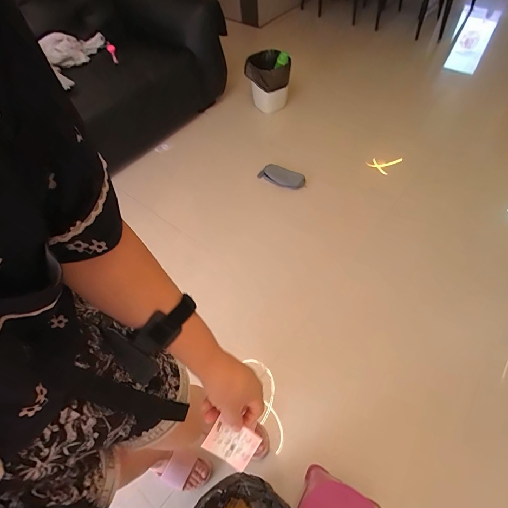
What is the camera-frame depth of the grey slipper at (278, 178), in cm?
179.6
